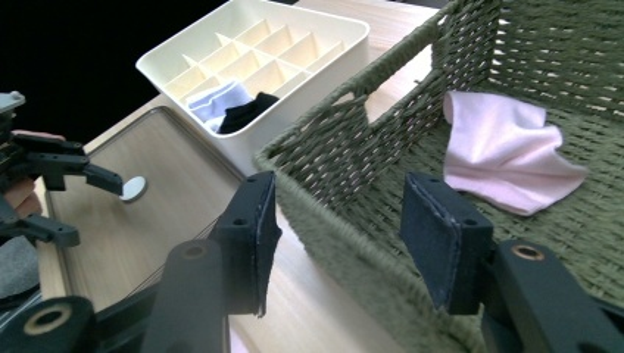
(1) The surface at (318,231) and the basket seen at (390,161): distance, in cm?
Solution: 13.9 cm
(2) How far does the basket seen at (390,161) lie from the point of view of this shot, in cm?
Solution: 28.8 cm
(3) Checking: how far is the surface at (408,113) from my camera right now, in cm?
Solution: 26.1 cm
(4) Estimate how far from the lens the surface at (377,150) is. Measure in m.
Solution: 0.265 m
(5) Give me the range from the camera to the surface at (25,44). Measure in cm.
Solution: 83.9 cm
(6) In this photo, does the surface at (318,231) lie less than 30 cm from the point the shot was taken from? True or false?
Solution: true
